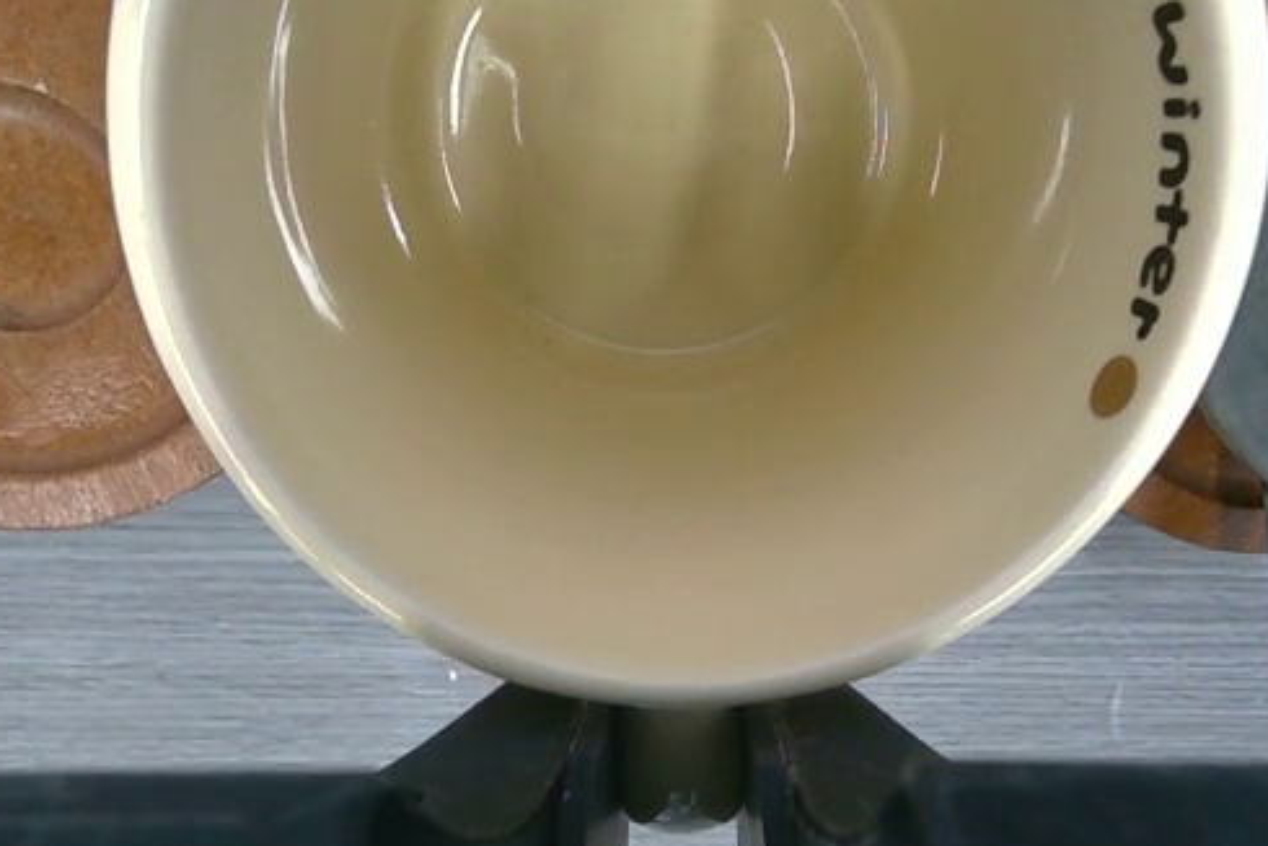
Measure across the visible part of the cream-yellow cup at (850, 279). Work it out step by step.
True size ≈ 9.1 cm
Edge pixels: (135, 279), (1240, 279)
Apparent size = 1240 - 135 = 1105 px
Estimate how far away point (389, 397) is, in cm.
10.6
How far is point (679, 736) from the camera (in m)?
0.107
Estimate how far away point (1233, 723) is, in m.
0.230
